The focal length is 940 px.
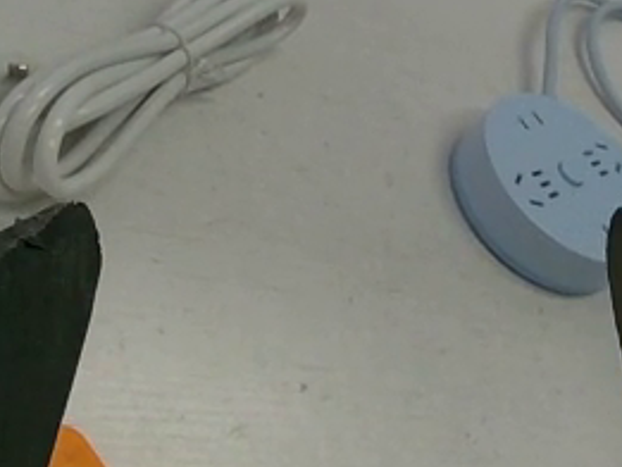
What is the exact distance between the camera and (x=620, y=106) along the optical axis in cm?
54.7

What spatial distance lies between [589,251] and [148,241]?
0.640 ft

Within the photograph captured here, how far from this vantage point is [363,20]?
0.48 metres

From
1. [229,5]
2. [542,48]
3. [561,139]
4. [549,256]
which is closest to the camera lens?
[229,5]

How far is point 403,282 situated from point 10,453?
0.28 metres

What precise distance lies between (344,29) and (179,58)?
13.4cm

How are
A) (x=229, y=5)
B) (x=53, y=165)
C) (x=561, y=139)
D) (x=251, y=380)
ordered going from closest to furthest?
1. (x=53, y=165)
2. (x=251, y=380)
3. (x=229, y=5)
4. (x=561, y=139)

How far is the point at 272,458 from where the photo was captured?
32.3cm

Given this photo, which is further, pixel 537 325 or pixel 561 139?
pixel 561 139

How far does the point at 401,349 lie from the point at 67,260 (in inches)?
9.59

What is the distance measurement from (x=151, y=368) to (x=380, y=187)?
0.14m

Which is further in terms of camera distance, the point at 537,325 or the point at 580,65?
the point at 580,65

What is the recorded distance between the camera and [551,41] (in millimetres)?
548

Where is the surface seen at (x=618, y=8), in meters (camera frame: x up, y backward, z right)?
(0.153, -0.615, 0.211)

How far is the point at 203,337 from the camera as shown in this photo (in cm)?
33.7

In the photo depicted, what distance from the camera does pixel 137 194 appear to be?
357 mm

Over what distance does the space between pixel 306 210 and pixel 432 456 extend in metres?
0.11

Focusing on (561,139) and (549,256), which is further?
(561,139)

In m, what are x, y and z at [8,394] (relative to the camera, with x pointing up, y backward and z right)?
(-0.020, -0.124, -0.038)

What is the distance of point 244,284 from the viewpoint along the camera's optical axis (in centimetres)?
35.6

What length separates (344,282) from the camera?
1.244 feet

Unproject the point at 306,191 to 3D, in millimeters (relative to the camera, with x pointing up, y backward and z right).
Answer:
(18, -397, -1)

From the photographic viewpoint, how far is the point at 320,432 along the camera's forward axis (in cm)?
33.7
